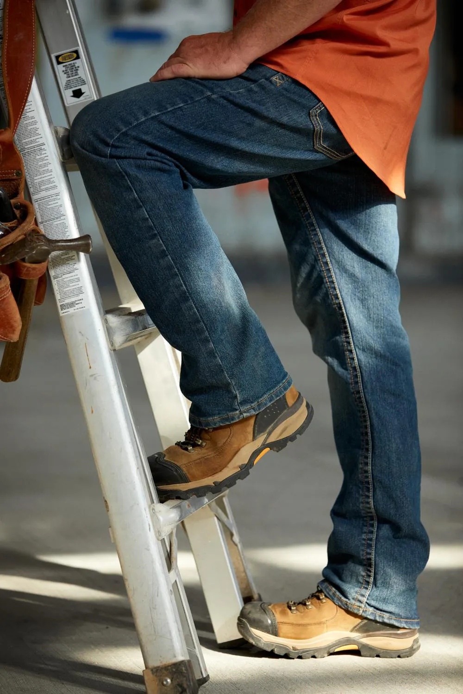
The scene depth at the rubber outsole seen at column 325, row 649 is 6 feet.
The camera is separated from the work boot seen at column 321, row 630 by 6 feet.
Depth-wise, of pixel column 54, row 571 and the black toe cap seen at column 165, row 470, the nearer is the black toe cap seen at column 165, row 470.
Pixel column 169, row 328 appears at a camera distance of 6 feet.
